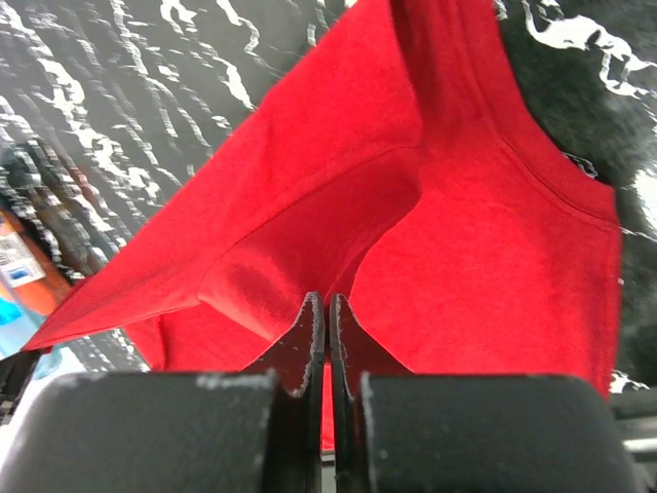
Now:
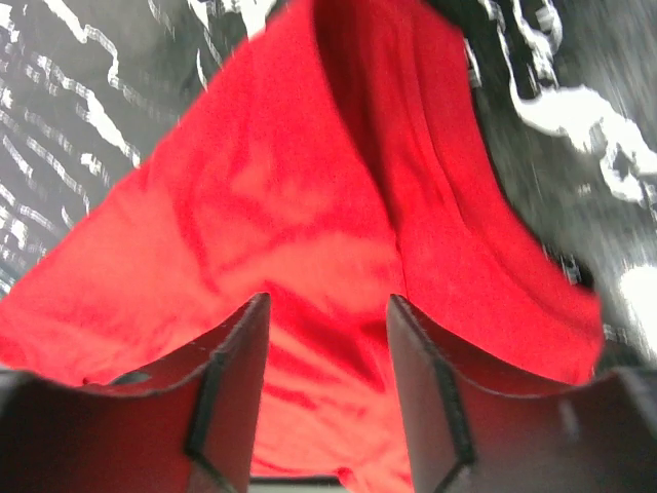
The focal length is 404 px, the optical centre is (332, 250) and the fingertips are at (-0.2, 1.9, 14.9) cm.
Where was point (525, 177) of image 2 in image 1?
[545, 92]
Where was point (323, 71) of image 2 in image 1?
[391, 19]
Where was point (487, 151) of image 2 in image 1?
[513, 72]
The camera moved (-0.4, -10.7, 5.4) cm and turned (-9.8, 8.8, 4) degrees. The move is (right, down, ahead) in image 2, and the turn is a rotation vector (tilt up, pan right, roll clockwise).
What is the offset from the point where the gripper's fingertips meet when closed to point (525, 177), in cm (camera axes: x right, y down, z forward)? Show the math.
In image 1: (545, 92)
Lens distortion: small
Without the rotation = (545, 92) rotated by (9.8, -8.8, -4) degrees = (472, 7)
Shift in y = 7 - 177 = -170 px
Pixels from centre = 7 - 250 = -243 px
Depth = (focal length × move down - pixels from centre × move ahead) / shift = (404 × (-10.7) - (-243) × 5.4) / (-170) = (-4322.8 - (-1312.2)) / (-170) = -3010.6 / (-170) = 17.7 cm
Right of the camera = (x - centre x) × depth / focal length = (525 - 332) × 17.7 / 404 = 8.5 cm
Down from the camera = (y - centre y) × depth / focal length = (177 - 250) × 17.7 / 404 = -3.2 cm
From the fingertips = (right, down, depth) - fingertips = (8.5, -3.2, 17.7) - (-0.2, 1.9, 14.9) = (8.7, -5.1, 2.8) cm
Between the fingers? no
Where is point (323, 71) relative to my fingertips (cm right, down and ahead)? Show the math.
In image 1: (391, 19)
Lens distortion: small
Without the rotation = (391, 19) rotated by (9.8, -8.8, -4) degrees = (311, -83)
Shift in y = -83 - 71 = -154 px
Pixels from centre = -83 - 250 = -333 px
Depth = (focal length × move down - pixels from centre × move ahead) / shift = (404 × (-10.7) - (-333) × 5.4) / (-154) = (-4322.8 - (-1798.2)) / (-154) = -2524.6 / (-154) = 16.4 cm
Right of the camera = (x - centre x) × depth / focal length = (323 - 332) × 16.4 / 404 = -0.4 cm
Down from the camera = (y - centre y) × depth / focal length = (71 - 250) × 16.4 / 404 = -7.3 cm
From the fingertips = (right, down, depth) - fingertips = (-0.4, -7.3, 16.4) - (-0.2, 1.9, 14.9) = (-0.2, -9.2, 1.5) cm
Between the fingers? no
